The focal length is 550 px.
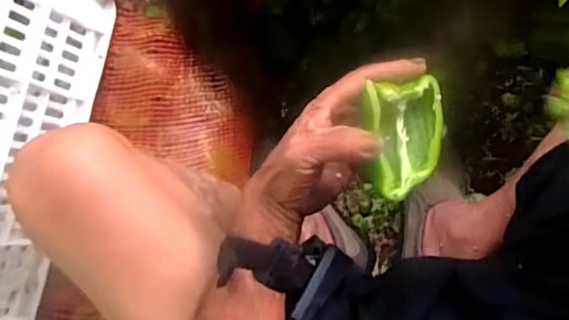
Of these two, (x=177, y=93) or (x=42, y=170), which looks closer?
(x=42, y=170)

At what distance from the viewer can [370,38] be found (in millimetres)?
779

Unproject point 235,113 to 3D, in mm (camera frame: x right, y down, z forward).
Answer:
(-61, -64, 769)

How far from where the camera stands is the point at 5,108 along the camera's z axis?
588 millimetres

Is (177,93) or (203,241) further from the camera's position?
(177,93)

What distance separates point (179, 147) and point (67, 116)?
125mm

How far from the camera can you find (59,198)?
41.0 centimetres

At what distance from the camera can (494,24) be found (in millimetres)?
715

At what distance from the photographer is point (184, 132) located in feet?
2.355

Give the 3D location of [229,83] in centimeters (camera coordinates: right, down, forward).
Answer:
(-6.9, -10.4, 76.2)

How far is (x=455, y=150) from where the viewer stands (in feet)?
2.632

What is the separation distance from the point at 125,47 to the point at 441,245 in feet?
1.477

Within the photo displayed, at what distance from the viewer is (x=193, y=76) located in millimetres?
723

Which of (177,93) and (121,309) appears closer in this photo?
(121,309)

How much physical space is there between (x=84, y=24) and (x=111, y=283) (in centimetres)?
34.8

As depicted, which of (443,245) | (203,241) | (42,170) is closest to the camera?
(42,170)

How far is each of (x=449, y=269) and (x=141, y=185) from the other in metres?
0.286

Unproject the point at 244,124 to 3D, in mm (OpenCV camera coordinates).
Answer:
(-50, -49, 771)

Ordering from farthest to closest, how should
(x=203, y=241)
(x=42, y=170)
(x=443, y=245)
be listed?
(x=443, y=245)
(x=203, y=241)
(x=42, y=170)

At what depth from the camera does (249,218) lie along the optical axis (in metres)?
0.436

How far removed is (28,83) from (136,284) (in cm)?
27.8

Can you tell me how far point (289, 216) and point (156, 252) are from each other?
0.318 feet

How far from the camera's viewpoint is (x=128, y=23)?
2.267ft
